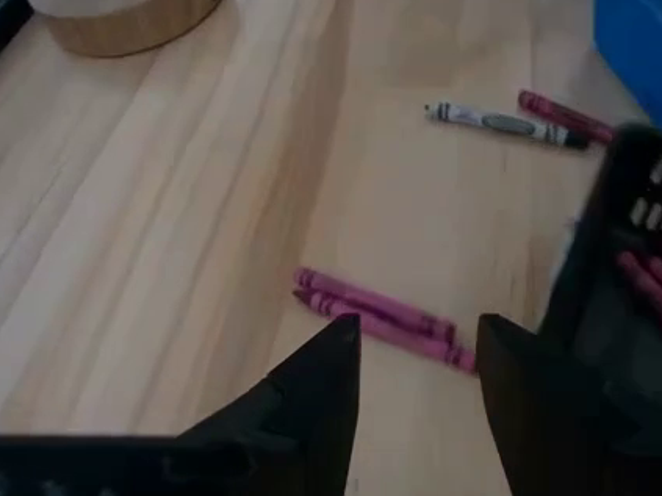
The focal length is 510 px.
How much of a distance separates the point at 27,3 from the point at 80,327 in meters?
0.310

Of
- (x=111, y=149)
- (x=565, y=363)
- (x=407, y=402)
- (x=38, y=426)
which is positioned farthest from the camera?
(x=111, y=149)

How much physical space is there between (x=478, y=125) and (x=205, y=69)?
0.619 ft

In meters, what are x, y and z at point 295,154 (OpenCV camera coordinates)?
(-0.020, -0.054, 0.294)

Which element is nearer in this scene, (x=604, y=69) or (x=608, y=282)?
(x=608, y=282)

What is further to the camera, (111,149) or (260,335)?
(111,149)

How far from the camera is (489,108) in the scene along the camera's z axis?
0.286m

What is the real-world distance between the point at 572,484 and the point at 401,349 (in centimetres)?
15.5

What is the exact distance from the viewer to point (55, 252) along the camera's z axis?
0.285m

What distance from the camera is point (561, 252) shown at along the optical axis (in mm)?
229

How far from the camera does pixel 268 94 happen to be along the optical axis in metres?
0.326

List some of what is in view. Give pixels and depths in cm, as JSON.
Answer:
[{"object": "pink crayon", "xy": [564, 119], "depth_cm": 26.7}, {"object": "grey crayon", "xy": [492, 119], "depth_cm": 27.5}]

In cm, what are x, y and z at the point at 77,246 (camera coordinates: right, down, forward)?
(-13.5, -0.1, 28.5)

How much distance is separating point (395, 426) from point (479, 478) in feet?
0.123

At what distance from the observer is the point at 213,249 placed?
267 millimetres

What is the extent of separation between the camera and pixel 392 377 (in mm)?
213

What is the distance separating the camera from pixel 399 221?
25.6cm

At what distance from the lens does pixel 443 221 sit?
0.251m
